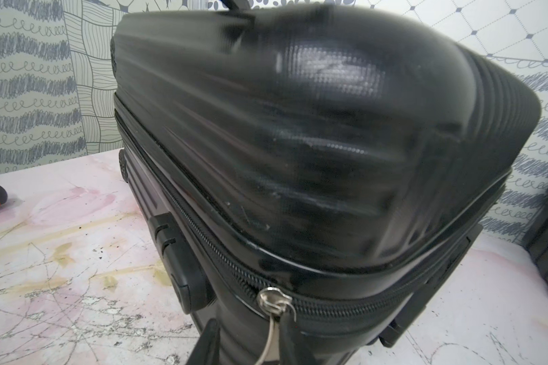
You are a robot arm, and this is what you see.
> Estimate the gripper-frame move that brings the fingertips to the suitcase at column 325, row 138. I need it in cm. Reply in plain English.
In the end effector's own frame, reaching the suitcase at column 325, row 138 takes a move of 2.3 cm to the right, 7.3 cm up and 0.7 cm forward.
